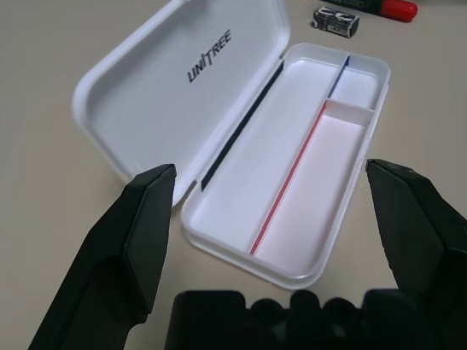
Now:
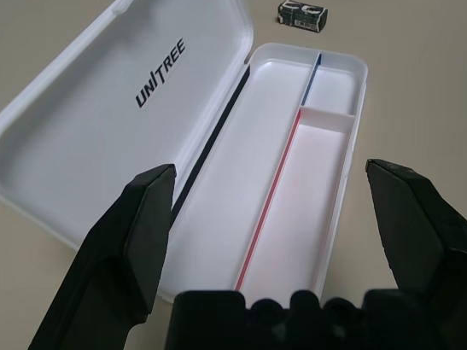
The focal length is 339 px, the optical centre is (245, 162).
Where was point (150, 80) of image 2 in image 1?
[200, 61]
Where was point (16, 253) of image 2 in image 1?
[74, 195]
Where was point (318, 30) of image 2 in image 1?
[348, 36]
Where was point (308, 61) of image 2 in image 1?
[337, 61]
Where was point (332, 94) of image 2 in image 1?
[356, 92]
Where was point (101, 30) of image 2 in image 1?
[169, 14]
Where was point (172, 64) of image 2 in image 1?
[219, 50]
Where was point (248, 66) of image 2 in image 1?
[282, 61]
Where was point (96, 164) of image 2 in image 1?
[153, 122]
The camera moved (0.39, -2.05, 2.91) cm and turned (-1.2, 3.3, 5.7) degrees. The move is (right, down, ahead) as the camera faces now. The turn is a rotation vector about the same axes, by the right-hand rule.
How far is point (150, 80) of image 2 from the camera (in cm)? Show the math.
In image 1: (200, 61)
Lens distortion: small
Corrected for the turn = (200, 61) rotated by (1.2, -3.3, -5.7) degrees = (169, 58)
Parallax in y = 58 - 80 = -22 px
Pixels from centre = 58 - 162 = -104 px
Depth = (focal length * move down - pixels from centre * move ahead) / parallax = (339 * (-2.05) - (-104) * 2.91) / (-22) = (-694.95 - (-302.64)) / (-22) = -392.31 / (-22) = 17.8 cm
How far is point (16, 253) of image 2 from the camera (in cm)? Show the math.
In image 1: (74, 195)
Lens distortion: small
Corrected for the turn = (74, 195) rotated by (1.2, -3.3, -5.7) degrees = (53, 207)
Parallax in y = 207 - 253 = -46 px
Pixels from centre = 207 - 162 = 45 px
Depth = (focal length * move down - pixels from centre * move ahead) / parallax = (339 * (-2.05) - 45 * 2.91) / (-46) = (-694.95 - 130.95) / (-46) = -825.9 / (-46) = 18.0 cm
